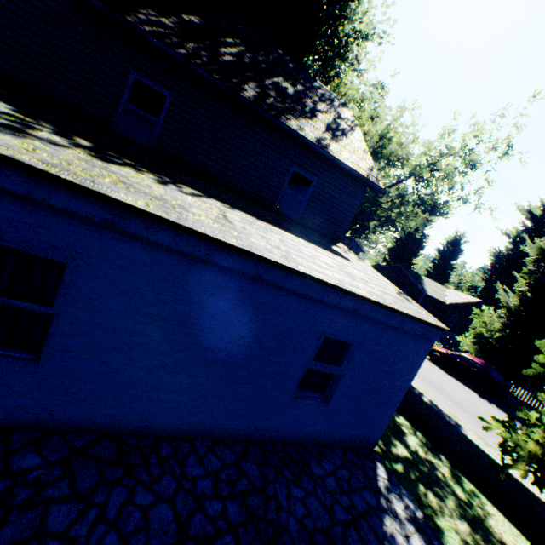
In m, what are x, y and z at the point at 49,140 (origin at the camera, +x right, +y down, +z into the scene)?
(-3.19, -1.90, 3.91)

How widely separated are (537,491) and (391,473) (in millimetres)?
3716

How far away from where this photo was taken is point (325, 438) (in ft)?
19.8

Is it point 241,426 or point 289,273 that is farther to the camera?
point 241,426

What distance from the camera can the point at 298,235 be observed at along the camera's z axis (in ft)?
23.9

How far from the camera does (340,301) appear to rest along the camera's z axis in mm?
4961

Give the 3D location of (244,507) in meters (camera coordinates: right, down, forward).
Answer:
(-0.41, 3.48, 4.03)

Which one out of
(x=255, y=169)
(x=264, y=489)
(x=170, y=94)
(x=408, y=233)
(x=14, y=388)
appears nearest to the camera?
(x=14, y=388)

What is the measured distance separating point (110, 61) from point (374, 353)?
9324 mm

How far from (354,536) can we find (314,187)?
8.88 m

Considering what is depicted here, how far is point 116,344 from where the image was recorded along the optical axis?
3.87 metres

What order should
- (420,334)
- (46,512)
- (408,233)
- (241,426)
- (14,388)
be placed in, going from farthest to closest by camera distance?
1. (408,233)
2. (420,334)
3. (241,426)
4. (14,388)
5. (46,512)

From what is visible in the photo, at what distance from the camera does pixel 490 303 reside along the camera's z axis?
4041 centimetres

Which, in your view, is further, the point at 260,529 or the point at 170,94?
the point at 170,94

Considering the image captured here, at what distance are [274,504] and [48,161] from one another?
225 inches

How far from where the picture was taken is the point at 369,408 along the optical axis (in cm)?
626

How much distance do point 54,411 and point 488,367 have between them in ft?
71.6

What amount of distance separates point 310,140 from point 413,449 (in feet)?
31.5

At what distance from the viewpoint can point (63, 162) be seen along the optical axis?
11.1ft

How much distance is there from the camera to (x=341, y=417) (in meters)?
6.03

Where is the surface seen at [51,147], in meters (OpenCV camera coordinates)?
(-2.96, -1.67, 3.65)

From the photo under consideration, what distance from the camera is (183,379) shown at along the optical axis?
14.4ft

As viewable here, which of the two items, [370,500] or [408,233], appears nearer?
[370,500]
